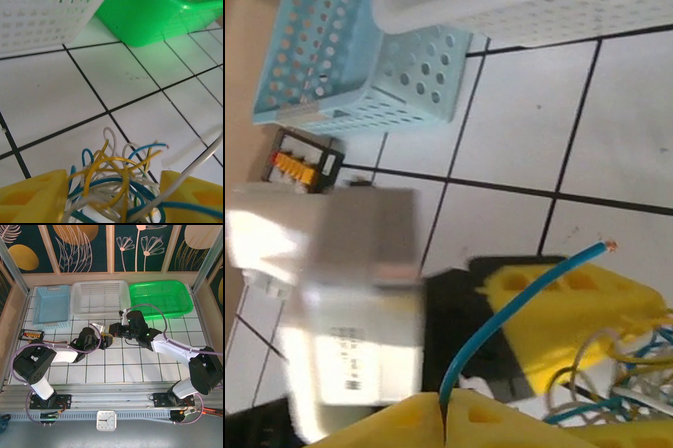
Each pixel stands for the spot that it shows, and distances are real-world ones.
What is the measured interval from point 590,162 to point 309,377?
220 mm

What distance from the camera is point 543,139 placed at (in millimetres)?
320

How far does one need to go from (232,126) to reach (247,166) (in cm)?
5.3

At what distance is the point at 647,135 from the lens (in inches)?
10.65

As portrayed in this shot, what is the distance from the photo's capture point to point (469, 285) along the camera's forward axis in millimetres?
181

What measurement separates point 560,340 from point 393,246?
3.39 inches

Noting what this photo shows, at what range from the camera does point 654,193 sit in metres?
0.26

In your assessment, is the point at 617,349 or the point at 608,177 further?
the point at 608,177

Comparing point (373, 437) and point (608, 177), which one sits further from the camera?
point (608, 177)

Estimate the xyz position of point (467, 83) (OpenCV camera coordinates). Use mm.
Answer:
(14, -107, 387)

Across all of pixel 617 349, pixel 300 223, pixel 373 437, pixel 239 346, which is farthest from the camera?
pixel 239 346

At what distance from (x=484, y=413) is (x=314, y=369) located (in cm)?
5.1

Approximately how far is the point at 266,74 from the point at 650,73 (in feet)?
1.17

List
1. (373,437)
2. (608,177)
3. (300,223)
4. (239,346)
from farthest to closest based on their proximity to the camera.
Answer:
(239,346) > (608,177) > (300,223) > (373,437)

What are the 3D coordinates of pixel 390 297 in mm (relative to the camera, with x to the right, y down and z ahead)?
(-12, 15, 103)

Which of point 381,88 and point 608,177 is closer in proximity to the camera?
point 608,177

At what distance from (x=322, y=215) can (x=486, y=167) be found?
244 millimetres

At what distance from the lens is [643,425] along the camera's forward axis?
0.13m

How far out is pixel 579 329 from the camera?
0.17 metres

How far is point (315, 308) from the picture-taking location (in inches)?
4.07

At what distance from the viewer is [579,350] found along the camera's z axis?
17.0 cm

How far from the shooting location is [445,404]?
0.08 m

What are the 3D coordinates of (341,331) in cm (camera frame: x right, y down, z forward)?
(-2.3, 2.3, 10.8)
